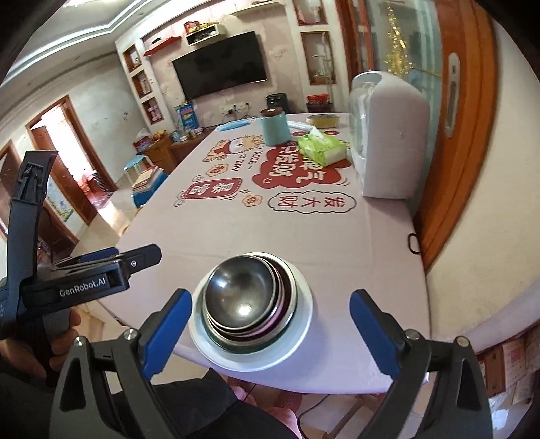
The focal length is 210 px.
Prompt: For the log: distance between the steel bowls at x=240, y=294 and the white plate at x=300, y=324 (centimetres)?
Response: 10.9

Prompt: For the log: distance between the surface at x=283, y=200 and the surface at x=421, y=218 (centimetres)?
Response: 34.3

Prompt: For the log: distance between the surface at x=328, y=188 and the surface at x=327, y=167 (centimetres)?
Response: 10.5

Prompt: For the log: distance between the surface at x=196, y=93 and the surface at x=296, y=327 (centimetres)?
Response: 267.5

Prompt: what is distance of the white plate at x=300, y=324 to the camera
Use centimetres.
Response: 29.8

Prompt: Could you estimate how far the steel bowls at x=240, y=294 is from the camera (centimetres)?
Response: 27.4

